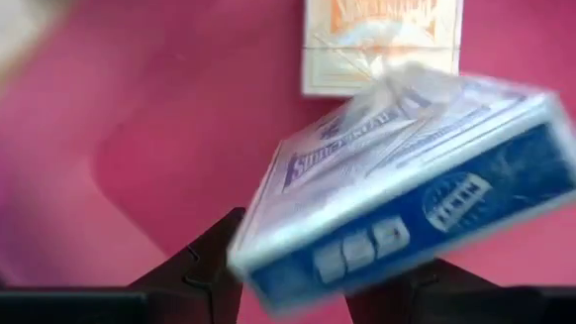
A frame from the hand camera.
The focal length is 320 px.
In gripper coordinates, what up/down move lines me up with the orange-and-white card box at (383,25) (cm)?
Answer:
The up/down move of the end effector in its own frame that lines it up with the orange-and-white card box at (383,25) is 6.4 cm up.
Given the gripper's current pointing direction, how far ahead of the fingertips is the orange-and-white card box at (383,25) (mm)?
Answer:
It's 50 mm.
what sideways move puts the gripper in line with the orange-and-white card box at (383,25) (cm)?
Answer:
4.1 cm to the right to line up with the orange-and-white card box at (383,25).
